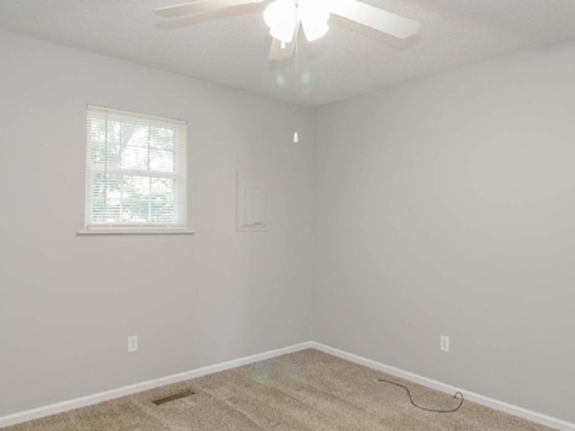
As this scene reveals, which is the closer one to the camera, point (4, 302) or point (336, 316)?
point (4, 302)

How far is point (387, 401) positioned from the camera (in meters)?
3.14

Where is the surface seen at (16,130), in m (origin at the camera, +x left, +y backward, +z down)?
(1.78, -2.81, -0.56)

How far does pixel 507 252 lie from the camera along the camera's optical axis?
3.04m

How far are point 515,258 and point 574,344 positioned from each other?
64 cm

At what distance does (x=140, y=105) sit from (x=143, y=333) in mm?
1776

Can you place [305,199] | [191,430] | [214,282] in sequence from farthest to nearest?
[305,199], [214,282], [191,430]

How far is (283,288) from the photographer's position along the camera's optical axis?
4279 millimetres

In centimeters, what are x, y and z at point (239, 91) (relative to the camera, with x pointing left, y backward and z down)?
(44, -395, -115)

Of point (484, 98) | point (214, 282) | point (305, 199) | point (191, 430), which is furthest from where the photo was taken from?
point (305, 199)

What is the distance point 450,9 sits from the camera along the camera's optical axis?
2420 millimetres

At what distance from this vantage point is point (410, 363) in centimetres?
361

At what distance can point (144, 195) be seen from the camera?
3.38 metres

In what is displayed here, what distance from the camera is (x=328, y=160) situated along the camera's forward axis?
14.5 feet

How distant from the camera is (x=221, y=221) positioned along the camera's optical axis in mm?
3828

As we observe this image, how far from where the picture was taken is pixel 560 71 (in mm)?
2805

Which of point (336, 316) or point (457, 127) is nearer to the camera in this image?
point (457, 127)

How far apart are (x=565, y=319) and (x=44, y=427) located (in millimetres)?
3415

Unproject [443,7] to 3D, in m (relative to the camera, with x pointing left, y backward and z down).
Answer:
(-0.88, -2.40, -1.17)

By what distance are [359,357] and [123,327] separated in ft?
7.00

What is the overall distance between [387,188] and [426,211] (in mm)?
440

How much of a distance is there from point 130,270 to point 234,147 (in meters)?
1.43

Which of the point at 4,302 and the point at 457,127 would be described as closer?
the point at 4,302
